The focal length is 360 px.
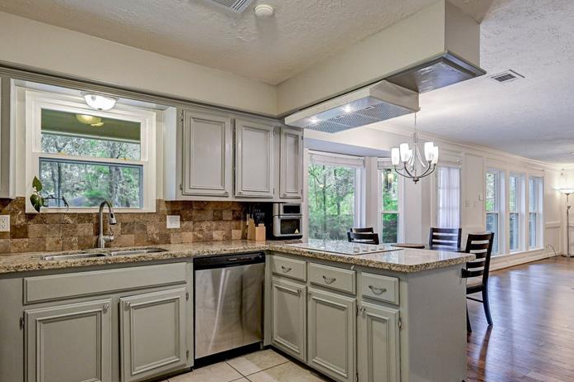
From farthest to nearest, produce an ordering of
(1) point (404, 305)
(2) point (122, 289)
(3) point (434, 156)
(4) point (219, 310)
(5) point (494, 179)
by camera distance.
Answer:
(5) point (494, 179)
(3) point (434, 156)
(4) point (219, 310)
(2) point (122, 289)
(1) point (404, 305)

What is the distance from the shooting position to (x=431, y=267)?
2078 mm

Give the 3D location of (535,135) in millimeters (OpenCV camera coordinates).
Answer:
(3996, -878, 5894)

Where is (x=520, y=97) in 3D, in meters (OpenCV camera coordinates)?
(2.59, -1.02, 4.10)

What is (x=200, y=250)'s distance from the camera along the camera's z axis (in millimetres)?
2703

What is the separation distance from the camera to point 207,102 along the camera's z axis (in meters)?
3.25

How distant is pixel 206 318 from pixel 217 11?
7.12ft

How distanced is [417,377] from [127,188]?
2.62m

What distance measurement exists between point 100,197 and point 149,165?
1.59 ft

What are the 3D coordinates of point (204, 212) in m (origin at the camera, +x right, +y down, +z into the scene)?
(-0.80, 0.21, 3.50)

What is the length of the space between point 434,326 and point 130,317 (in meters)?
1.94

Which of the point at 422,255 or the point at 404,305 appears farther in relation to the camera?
the point at 422,255

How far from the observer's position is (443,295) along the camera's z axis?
2204 millimetres

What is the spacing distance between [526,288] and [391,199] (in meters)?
2.45

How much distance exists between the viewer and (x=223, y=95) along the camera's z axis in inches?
132

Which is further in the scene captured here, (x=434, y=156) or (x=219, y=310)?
(x=434, y=156)

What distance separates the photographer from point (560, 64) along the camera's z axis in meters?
3.20

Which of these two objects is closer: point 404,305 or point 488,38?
point 404,305

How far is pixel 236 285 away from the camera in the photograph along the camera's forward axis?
2896 millimetres

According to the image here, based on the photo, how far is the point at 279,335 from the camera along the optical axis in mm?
2948

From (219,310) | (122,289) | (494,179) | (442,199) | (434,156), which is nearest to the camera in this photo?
(122,289)

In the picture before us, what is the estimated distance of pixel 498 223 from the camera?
7527 mm

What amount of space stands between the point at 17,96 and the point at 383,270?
2826 millimetres
